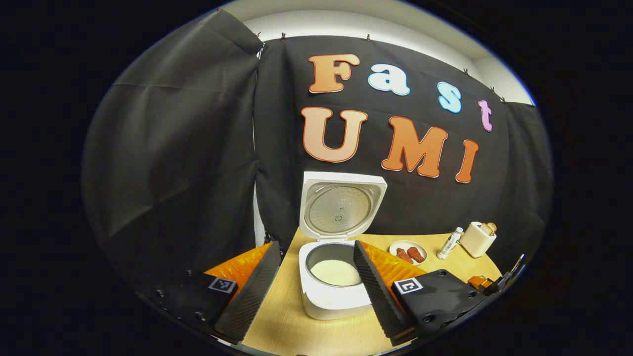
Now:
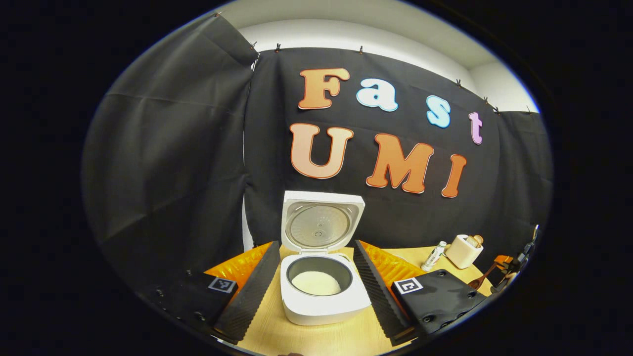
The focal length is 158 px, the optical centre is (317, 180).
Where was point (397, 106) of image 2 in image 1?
[410, 90]
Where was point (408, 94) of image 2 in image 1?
[419, 80]
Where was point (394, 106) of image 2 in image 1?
[407, 90]
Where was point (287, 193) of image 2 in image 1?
[306, 173]
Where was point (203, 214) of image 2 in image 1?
[214, 204]
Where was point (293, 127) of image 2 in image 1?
[304, 111]
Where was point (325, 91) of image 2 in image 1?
[336, 75]
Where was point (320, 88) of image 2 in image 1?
[331, 73]
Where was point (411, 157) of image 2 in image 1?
[425, 140]
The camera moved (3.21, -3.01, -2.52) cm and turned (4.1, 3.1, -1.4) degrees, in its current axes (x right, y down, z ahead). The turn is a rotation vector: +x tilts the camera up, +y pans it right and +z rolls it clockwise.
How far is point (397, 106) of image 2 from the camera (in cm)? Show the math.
In image 1: (410, 90)
Lens distortion: too large to triangulate
Depth: about 68.0 cm
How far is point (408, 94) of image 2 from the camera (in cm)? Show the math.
In image 1: (419, 80)
Lens distortion: too large to triangulate
Depth: about 65.1 cm
